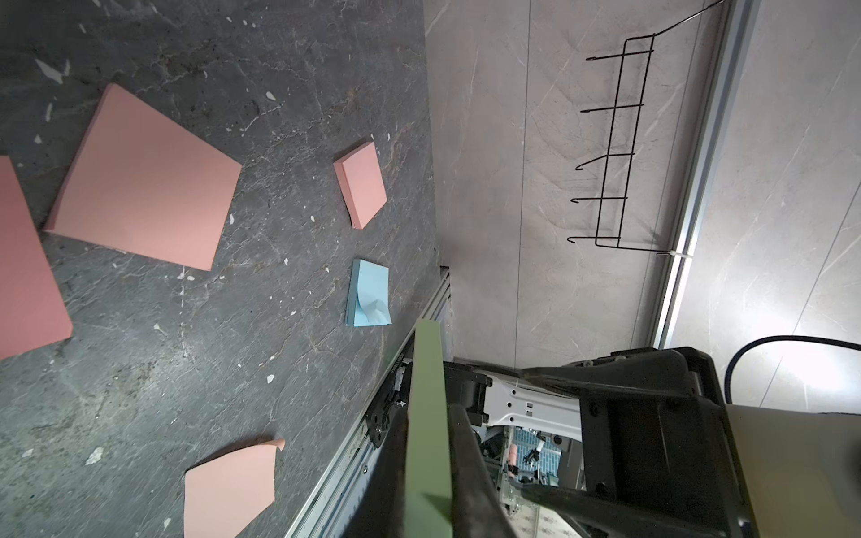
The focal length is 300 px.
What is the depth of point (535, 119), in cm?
58.6
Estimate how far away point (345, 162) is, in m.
0.329
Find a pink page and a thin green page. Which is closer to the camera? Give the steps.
Pink page: at (148, 189), depth ≈ 17.2 cm
Thin green page: at (428, 467), depth ≈ 6.2 cm
Compare the depths: 6.2 < 17.2
Closer to the camera: thin green page
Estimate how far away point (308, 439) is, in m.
0.316
